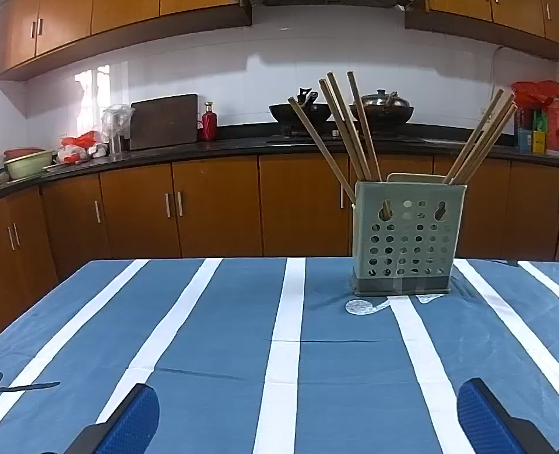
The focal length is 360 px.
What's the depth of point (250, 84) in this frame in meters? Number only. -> 1.92
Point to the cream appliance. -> No cream appliance visible.
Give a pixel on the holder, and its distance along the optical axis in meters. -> (404, 241), 0.40m
